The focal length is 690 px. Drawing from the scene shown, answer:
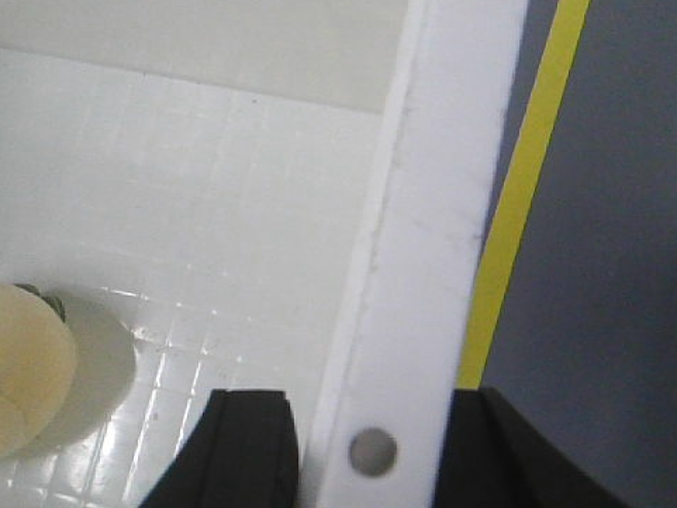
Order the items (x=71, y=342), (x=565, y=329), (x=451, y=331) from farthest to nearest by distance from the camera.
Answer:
1. (x=565, y=329)
2. (x=71, y=342)
3. (x=451, y=331)

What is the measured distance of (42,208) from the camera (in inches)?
13.21

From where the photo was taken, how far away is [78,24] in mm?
306

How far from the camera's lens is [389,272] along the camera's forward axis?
0.086 m

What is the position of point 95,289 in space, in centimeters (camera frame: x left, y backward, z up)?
(10.9, -31.5, -1.6)

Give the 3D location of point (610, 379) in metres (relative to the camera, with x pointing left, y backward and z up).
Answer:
(-0.373, -0.954, -0.172)

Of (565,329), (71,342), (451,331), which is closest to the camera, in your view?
(451,331)

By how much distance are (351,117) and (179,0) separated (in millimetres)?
97

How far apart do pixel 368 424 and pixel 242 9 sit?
0.688 feet

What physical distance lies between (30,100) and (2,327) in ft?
0.431

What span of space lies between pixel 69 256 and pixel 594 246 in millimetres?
820

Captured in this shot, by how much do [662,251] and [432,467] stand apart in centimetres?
99.8

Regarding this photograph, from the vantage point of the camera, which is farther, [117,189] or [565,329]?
[565,329]

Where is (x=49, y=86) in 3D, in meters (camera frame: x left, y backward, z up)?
(0.143, -0.350, 0.083)

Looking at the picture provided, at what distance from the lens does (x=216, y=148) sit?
0.330 metres

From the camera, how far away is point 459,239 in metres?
0.087

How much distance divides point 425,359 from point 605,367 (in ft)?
3.131

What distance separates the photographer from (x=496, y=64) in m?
0.095

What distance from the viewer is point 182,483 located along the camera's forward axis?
86 mm

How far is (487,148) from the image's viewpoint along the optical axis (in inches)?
3.59

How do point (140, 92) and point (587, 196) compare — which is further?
point (587, 196)

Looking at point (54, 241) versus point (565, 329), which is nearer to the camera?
point (54, 241)

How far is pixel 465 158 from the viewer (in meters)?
0.091
